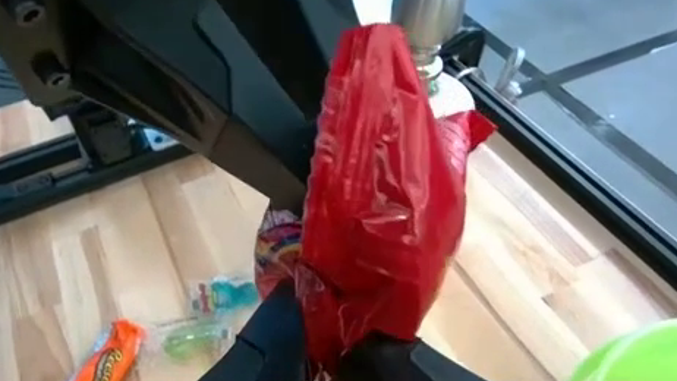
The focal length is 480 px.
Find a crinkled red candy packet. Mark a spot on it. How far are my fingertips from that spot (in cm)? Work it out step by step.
Where the fingertips would meet: at (325, 305), depth ≈ 10.9 cm
Crinkled red candy packet: at (377, 213), depth ≈ 7.5 cm
Ahead = object depth - fingertip depth = 7.5 - 10.9 = -3.4 cm
Right of the fingertips ≈ 0.5 cm
Down from the fingertips ≈ -2.0 cm
Total distance = sqrt(ahead^2 + right^2 + down^2) = sqrt((-3.4)^2 + 0.5^2 + (-2.0)^2) = 4.0 cm
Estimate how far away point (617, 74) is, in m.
1.82
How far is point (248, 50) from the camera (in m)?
0.08
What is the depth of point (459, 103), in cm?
46.0
